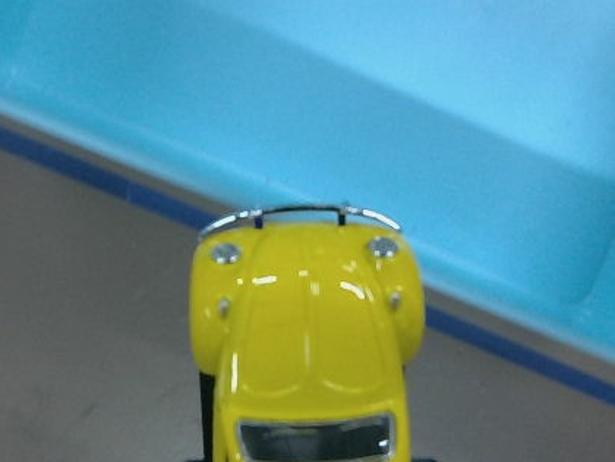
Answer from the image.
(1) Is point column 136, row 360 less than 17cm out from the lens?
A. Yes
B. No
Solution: B. No
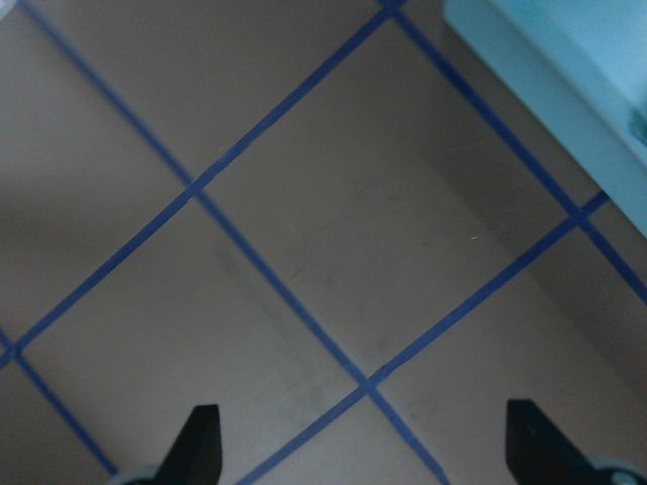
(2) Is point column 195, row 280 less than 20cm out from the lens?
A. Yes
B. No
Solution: B. No
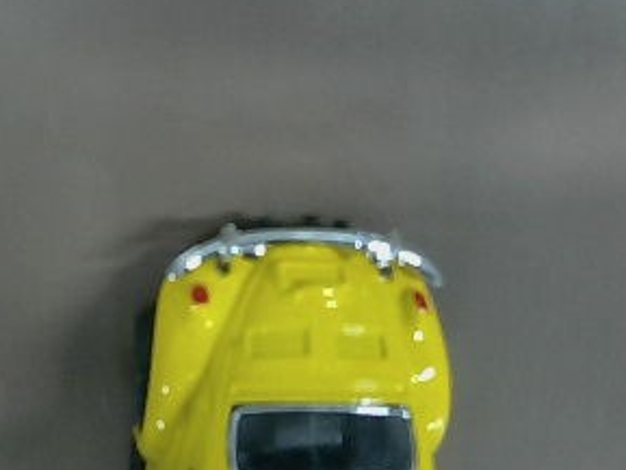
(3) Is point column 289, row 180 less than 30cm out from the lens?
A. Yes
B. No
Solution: A. Yes
